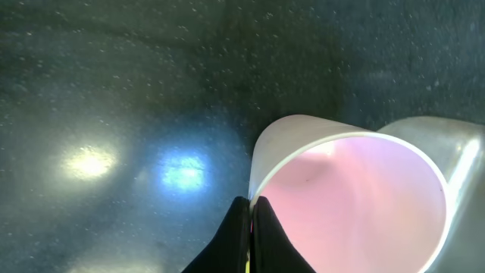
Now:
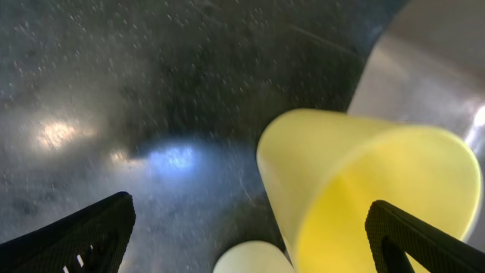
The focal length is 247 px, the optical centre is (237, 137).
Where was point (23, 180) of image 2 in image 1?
out of view
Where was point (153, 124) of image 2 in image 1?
out of view
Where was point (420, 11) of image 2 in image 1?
hidden
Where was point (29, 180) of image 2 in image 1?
out of view
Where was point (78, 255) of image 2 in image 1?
on the gripper
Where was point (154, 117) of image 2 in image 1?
out of view
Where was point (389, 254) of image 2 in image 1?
on the gripper
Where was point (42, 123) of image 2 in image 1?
out of view
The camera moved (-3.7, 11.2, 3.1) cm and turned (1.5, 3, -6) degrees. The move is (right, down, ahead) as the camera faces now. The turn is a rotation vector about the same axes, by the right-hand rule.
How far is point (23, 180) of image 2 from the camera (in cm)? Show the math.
Match in image 1: out of view, so can't triangulate
Depth by eye ≈ 13.2 cm
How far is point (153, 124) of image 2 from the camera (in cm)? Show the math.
Match in image 1: out of view, so can't triangulate
Depth by eye ≈ 14.1 cm
